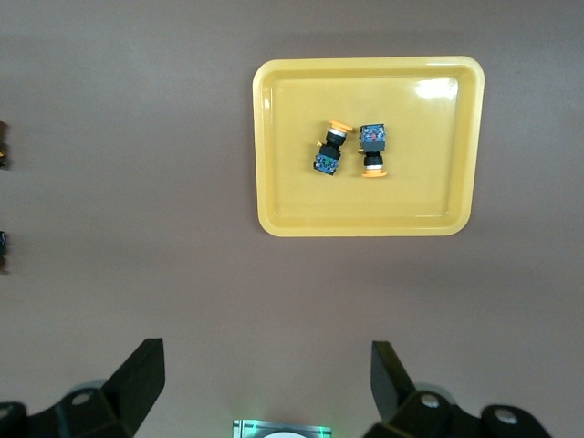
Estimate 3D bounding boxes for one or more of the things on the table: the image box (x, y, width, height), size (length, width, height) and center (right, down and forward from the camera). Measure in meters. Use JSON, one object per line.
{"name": "yellow tray", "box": [253, 57, 232, 179], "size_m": [0.333, 0.264, 0.025], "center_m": [0.111, -0.104, 0.543]}

